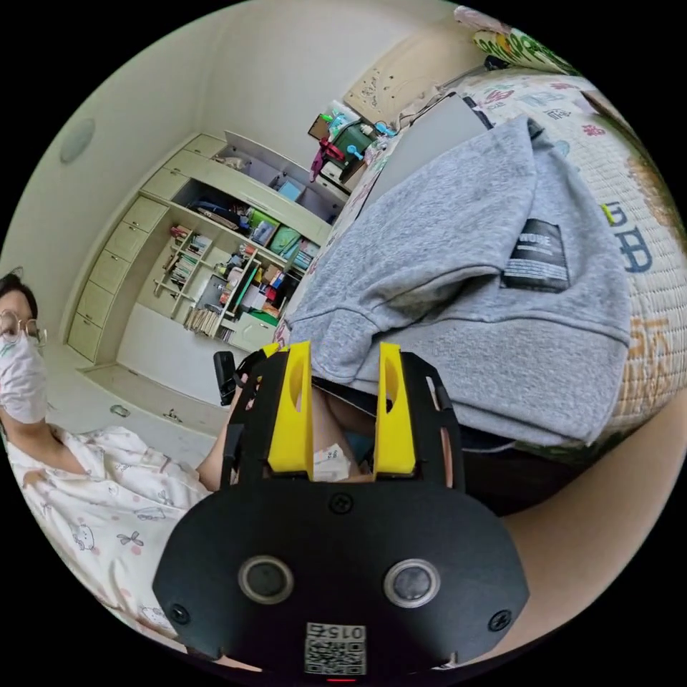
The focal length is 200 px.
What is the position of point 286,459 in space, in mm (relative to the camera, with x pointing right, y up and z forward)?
(-18, -37, 61)

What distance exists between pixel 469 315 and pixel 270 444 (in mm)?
148

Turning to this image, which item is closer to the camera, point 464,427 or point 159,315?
point 464,427

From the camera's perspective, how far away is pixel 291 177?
2.219m

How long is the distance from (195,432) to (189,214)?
7.859ft

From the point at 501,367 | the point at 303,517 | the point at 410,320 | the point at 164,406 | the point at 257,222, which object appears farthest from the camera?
the point at 257,222

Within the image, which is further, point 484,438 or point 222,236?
point 222,236

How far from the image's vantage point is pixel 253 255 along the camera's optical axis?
2.077m

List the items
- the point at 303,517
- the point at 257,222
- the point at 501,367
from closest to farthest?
the point at 303,517
the point at 501,367
the point at 257,222

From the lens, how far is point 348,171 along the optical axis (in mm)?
1537

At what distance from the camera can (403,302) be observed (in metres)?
0.163

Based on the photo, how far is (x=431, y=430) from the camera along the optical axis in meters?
0.068

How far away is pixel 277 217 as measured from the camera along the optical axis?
2.134 metres

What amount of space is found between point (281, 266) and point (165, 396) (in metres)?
2.097

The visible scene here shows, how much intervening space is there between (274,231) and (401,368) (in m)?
2.714

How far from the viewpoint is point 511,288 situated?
109 mm

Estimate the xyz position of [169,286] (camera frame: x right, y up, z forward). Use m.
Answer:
(-2.184, 0.785, 1.952)

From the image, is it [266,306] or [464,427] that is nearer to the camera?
[464,427]

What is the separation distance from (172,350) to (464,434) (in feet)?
9.947

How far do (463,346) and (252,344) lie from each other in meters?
2.328

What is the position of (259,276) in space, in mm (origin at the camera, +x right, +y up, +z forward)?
(-1060, 932, 2414)

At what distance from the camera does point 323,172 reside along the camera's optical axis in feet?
5.469

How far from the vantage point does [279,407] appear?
3.06 inches
